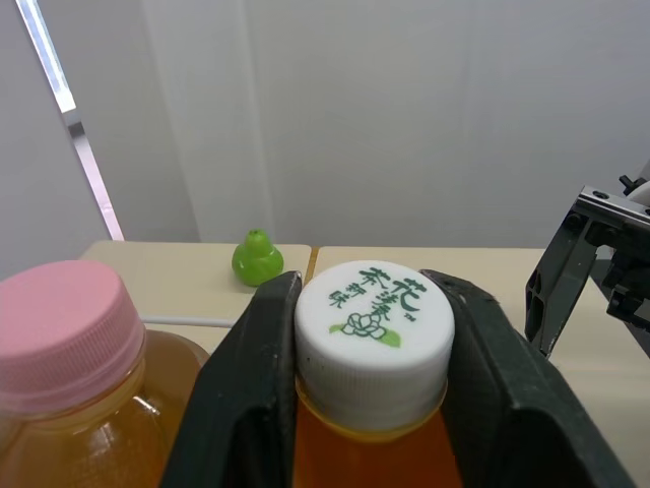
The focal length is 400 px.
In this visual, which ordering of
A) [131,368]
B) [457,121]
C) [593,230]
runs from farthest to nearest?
[457,121] → [593,230] → [131,368]

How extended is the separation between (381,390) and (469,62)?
0.79 m

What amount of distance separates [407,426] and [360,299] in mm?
25

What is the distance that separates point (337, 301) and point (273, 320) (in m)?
0.01

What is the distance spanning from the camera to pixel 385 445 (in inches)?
2.95

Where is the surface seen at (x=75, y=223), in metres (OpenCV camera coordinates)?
(-0.488, -0.042, 0.767)

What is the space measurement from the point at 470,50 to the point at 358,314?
0.77 metres

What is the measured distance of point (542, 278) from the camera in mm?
170

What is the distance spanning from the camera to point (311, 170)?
2.765 ft

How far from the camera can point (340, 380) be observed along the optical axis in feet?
0.22

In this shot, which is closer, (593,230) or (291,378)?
(291,378)

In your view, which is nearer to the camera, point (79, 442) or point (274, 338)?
point (274, 338)

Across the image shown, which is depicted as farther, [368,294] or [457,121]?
[457,121]

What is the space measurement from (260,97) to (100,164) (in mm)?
348

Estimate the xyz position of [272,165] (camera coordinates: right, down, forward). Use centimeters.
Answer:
(-11.5, -16.8, 84.3)

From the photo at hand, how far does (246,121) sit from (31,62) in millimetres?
372

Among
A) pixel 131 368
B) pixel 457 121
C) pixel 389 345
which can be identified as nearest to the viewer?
pixel 389 345

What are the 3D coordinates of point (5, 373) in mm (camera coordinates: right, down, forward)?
(-59, 24, 72)

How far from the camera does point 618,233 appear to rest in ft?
0.49

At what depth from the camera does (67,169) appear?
2.448 feet

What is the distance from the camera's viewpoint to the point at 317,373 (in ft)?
0.23

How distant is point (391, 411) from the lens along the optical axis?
7.0 centimetres

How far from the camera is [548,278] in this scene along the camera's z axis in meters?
0.17
